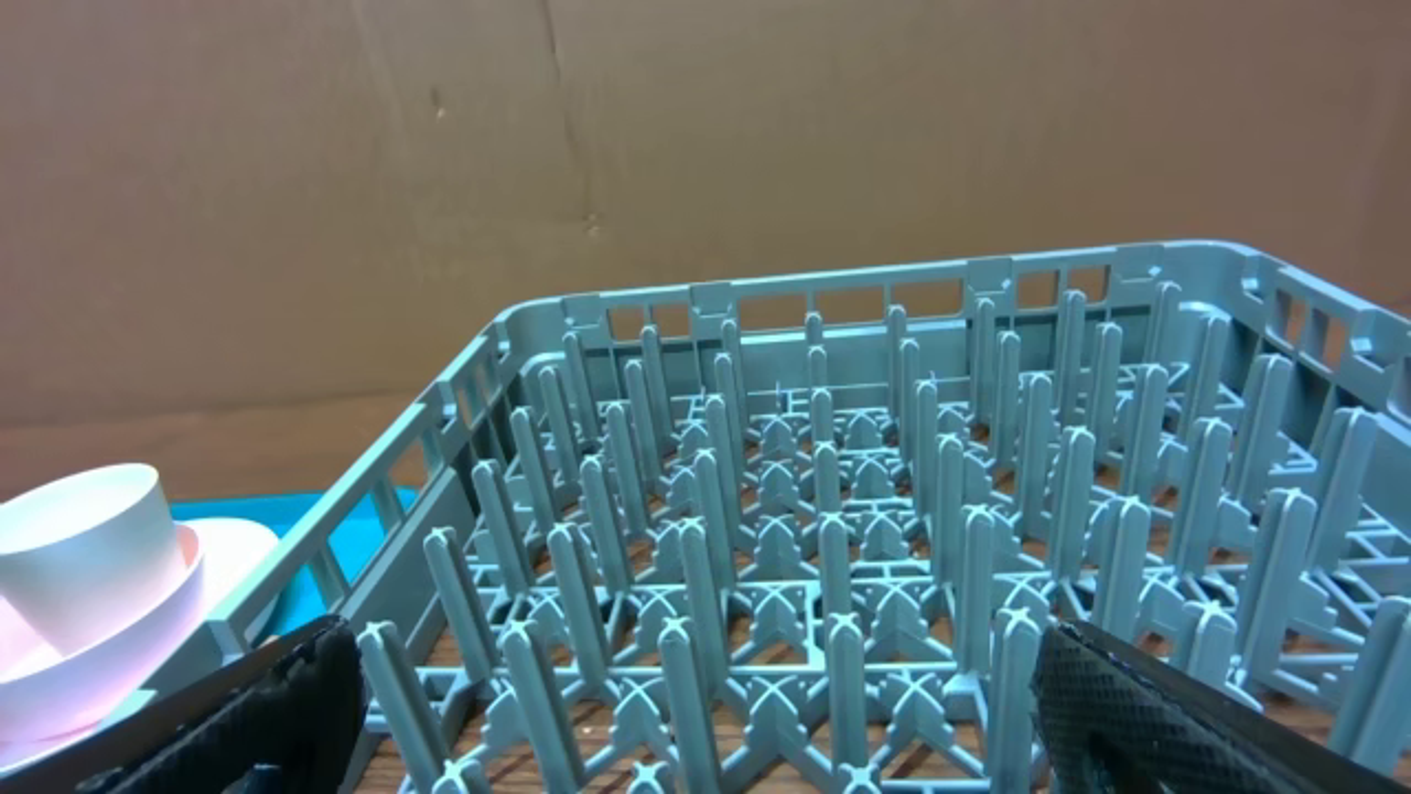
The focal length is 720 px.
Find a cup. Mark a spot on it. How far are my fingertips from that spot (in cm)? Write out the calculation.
Where the fingertips would meet: pixel (697, 657), depth: about 9.5 cm
Cup: pixel (91, 548), depth: about 30.1 cm
Ahead = object depth - fingertip depth = 30.1 - 9.5 = 20.6 cm
Right of the fingertips: about -25.9 cm
Down from the fingertips: about 3.1 cm
Straight-line distance = sqrt(ahead^2 + right^2 + down^2) = sqrt(20.6^2 + (-25.9)^2 + 3.1^2) = 33.2 cm
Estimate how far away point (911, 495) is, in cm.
41.7
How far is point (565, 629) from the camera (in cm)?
32.5
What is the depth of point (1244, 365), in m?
0.423
